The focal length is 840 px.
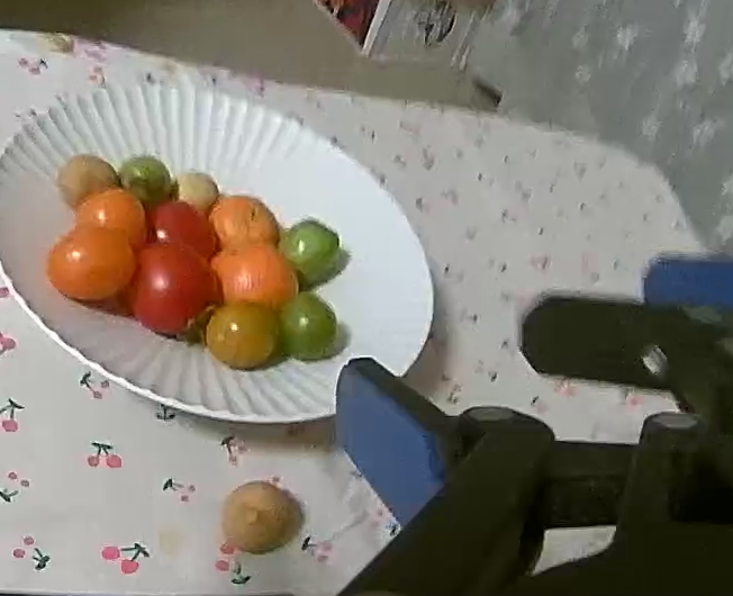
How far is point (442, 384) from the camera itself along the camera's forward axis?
42.7 cm

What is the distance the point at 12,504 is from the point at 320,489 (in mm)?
128

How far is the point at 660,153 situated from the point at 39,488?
39.42 inches

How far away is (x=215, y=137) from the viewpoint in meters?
0.438

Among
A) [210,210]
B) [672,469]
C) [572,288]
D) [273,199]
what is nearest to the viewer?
[672,469]

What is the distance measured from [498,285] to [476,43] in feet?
3.204

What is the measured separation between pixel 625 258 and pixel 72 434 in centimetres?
41.0

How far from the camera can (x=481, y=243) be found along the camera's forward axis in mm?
530

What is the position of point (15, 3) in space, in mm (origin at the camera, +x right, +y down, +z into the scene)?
(-502, -427, 1089)

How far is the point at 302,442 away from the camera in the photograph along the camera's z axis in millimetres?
364

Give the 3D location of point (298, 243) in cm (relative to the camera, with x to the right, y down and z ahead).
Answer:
(-3.2, -2.5, 39.2)

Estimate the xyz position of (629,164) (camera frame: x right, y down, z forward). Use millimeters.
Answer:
(228, -104, 688)

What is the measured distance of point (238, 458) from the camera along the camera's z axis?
345mm

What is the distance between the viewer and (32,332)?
1.116 ft

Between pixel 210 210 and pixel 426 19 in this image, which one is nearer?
pixel 210 210

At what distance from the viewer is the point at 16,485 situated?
0.292 metres

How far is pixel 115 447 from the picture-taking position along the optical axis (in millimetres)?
323

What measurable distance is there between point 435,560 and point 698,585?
1.00 inches

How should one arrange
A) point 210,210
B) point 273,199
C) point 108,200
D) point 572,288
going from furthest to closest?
point 572,288 → point 273,199 → point 210,210 → point 108,200

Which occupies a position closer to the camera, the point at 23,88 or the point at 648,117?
the point at 23,88

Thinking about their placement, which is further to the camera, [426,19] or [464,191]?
[426,19]

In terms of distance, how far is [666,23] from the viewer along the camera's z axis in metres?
1.063

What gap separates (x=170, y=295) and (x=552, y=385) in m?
0.229
